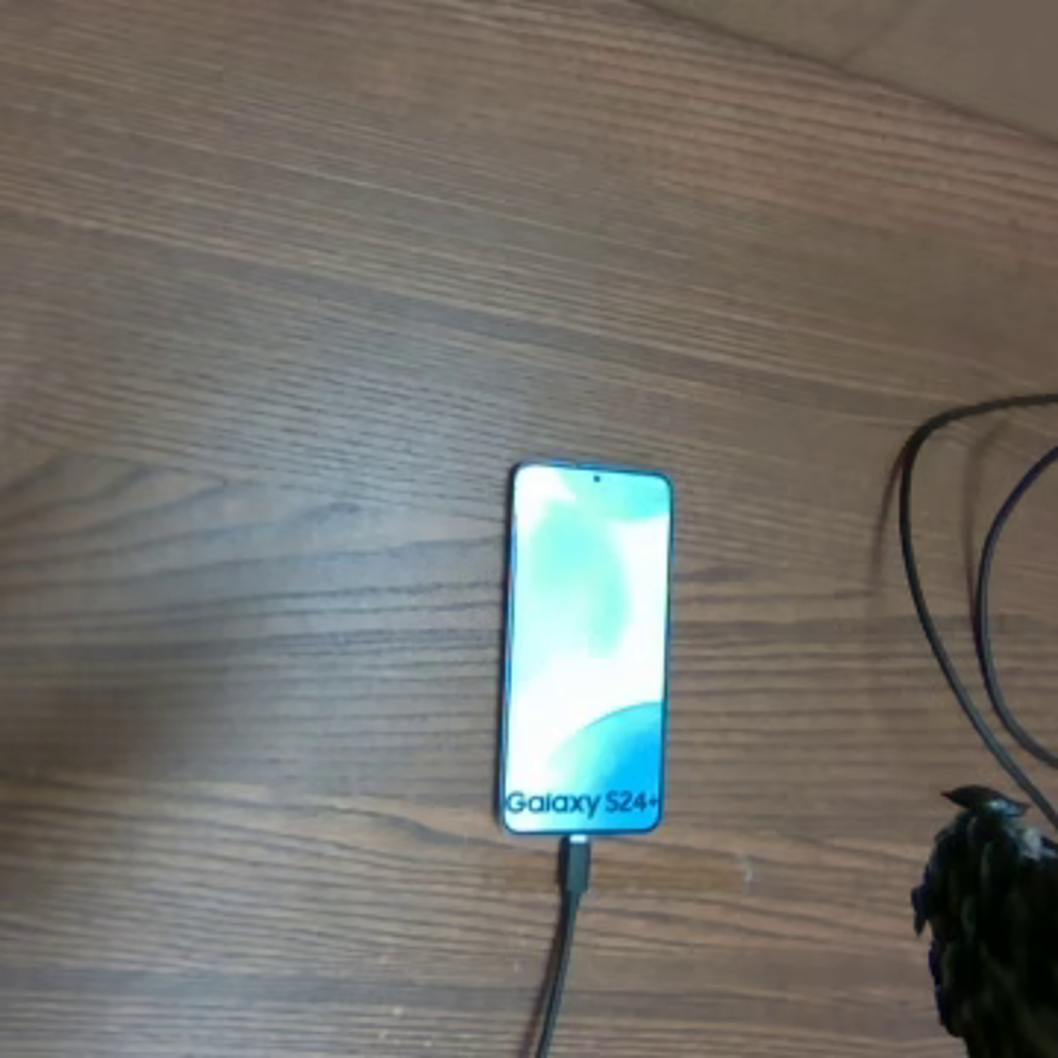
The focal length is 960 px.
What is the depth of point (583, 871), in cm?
40.9
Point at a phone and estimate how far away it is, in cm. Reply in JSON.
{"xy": [592, 512], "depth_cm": 41.5}
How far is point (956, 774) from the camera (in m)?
0.469
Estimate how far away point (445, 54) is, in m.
0.419
